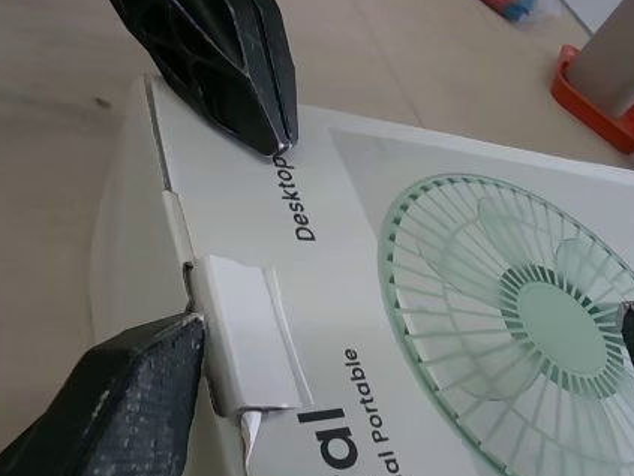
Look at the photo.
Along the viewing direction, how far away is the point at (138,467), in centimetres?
7.3 cm
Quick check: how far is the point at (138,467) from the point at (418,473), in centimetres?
5.6 cm
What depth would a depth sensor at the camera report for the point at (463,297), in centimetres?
14.4 cm
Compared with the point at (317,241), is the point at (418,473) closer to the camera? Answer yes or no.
yes
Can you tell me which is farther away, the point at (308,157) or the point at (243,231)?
the point at (308,157)
